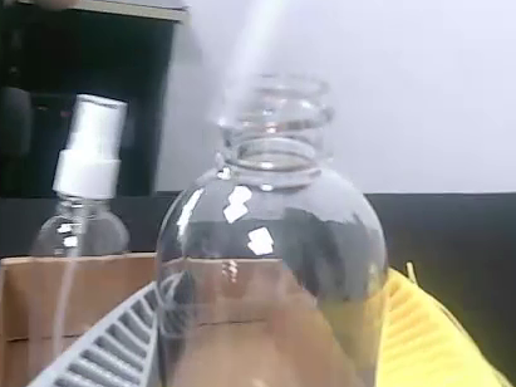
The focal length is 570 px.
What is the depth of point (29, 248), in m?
0.411
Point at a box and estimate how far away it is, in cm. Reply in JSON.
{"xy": [104, 280], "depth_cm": 27.0}
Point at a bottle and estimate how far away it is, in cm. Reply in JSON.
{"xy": [273, 272], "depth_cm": 9.8}
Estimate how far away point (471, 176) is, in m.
0.934
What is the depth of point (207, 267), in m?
0.101
